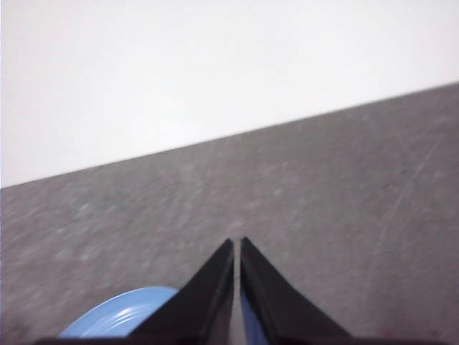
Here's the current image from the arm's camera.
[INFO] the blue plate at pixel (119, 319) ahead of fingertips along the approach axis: 18.6 centimeters.
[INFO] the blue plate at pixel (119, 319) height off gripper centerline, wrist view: 22.5 centimeters down.
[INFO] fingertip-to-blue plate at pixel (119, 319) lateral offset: 13.5 centimeters left.
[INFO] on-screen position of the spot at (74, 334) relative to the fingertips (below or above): Below.
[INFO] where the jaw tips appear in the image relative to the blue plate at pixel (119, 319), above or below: Above.
